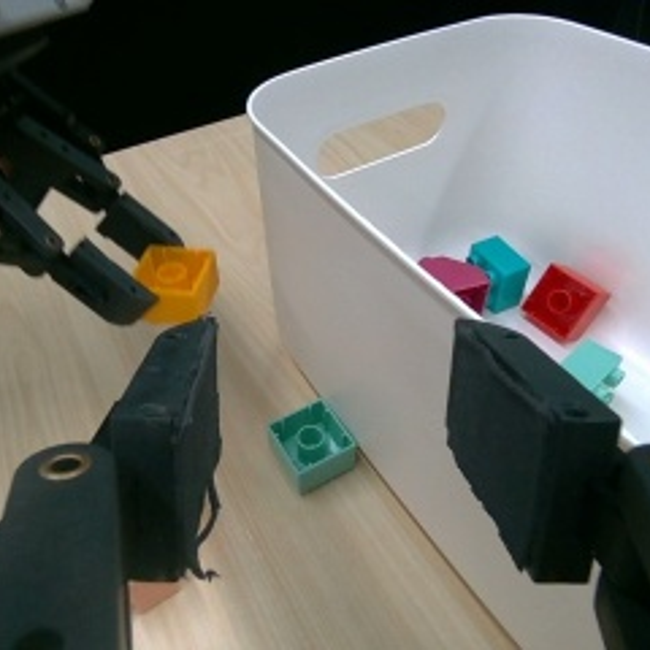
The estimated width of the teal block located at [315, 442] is 3.5 cm.
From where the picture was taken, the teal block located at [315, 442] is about 28.5 cm away.
